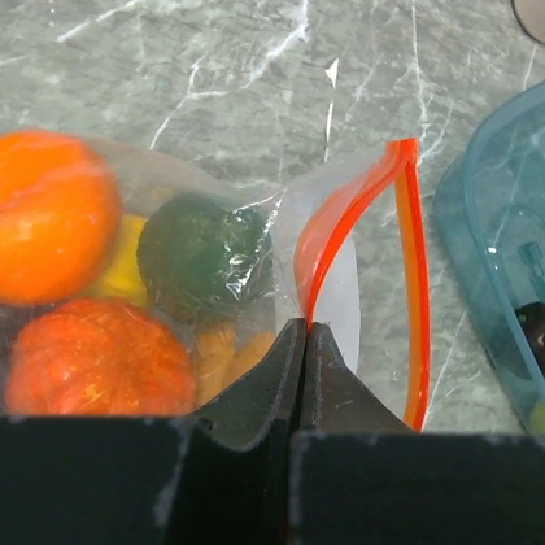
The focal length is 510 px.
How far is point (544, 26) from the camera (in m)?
0.516
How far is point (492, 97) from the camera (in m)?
0.495
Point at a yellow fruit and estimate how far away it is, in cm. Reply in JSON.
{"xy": [121, 282], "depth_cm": 24.0}
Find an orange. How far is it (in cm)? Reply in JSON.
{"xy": [26, 218], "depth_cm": 21.7}
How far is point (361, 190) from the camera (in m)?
0.157
